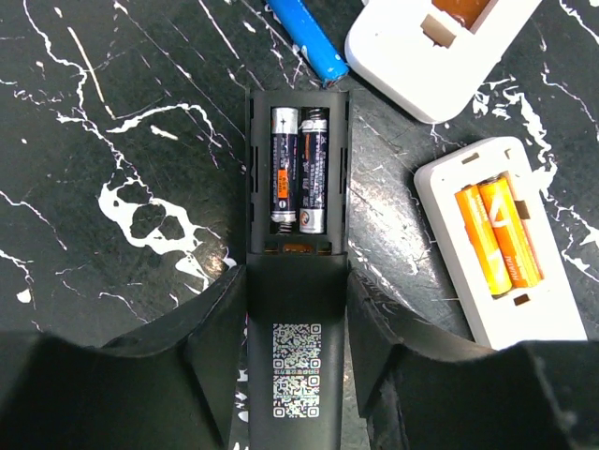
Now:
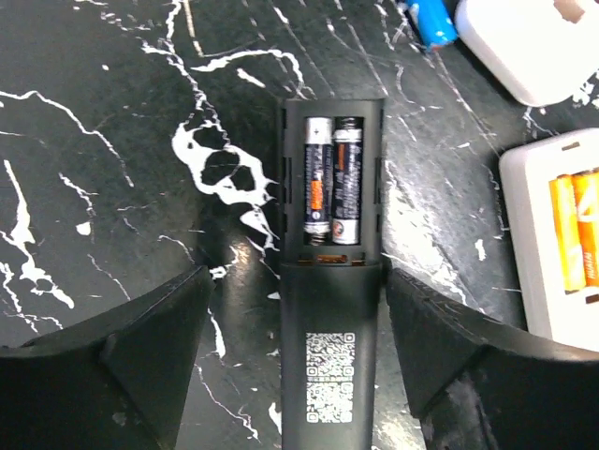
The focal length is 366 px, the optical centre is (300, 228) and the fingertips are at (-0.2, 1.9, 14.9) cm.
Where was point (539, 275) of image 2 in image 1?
[464, 281]
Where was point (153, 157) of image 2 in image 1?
[82, 218]
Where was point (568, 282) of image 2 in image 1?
[494, 286]
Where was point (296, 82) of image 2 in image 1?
[207, 131]
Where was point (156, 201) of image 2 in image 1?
[91, 260]
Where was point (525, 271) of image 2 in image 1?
[456, 279]
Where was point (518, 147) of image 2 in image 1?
[429, 163]
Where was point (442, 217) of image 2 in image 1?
[371, 238]
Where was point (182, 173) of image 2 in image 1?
[112, 231]
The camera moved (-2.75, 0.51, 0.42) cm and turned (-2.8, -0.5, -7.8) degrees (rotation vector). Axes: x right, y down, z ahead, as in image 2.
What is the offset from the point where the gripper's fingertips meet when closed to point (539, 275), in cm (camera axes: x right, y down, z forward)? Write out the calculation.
Same point in image 1: (464, 281)
Lens distortion: small
Without the rotation = (464, 281) rotated by (2.8, 0.5, 7.8) degrees = (459, 285)
Parallax in x = 459 - 539 = -80 px
Pixels from centre = 459 - 300 = 159 px
Depth = (focal length · move right - pixels from centre · move ahead) / parallax = (366 · (-2.75) - 159 · 0.42) / (-80) = (-1006.5 - 66.78) / (-80) = -1073.28 / (-80) = 13.4 cm
Right of the camera = (x - centre x) · depth / focal length = (539 - 300) · 13.4 / 366 = 8.8 cm
Down from the camera = (y - centre y) · depth / focal length = (275 - 228) · 13.4 / 366 = 1.7 cm
Offset = (right, down, depth) - fingertips = (8.8, 1.7, 13.4) - (-0.2, 1.9, 14.9) = (9.0, -0.2, -1.5) cm
Between the fingers? no
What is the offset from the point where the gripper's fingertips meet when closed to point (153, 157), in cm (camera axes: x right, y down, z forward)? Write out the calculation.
Same point in image 1: (82, 218)
Lens distortion: small
Without the rotation = (82, 218) rotated by (2.8, 0.5, 7.8) degrees = (90, 171)
Parallax in x = 90 - 153 = -63 px
Pixels from centre = 90 - 300 = -210 px
Depth = (focal length · move right - pixels from centre · move ahead) / parallax = (366 · (-2.75) - (-210) · 0.42) / (-63) = (-1006.5 - (-88.2)) / (-63) = -918.3 / (-63) = 14.6 cm
Right of the camera = (x - centre x) · depth / focal length = (153 - 300) · 14.6 / 366 = -5.9 cm
Down from the camera = (y - centre y) · depth / focal length = (157 - 228) · 14.6 / 366 = -2.8 cm
Offset = (right, down, depth) - fingertips = (-5.9, -2.8, 14.6) - (-0.2, 1.9, 14.9) = (-5.7, -4.7, -0.3) cm
Between the fingers? no
